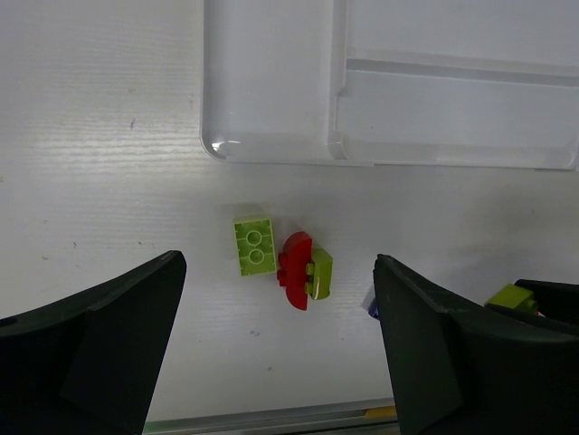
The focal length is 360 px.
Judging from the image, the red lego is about 6.0cm long.
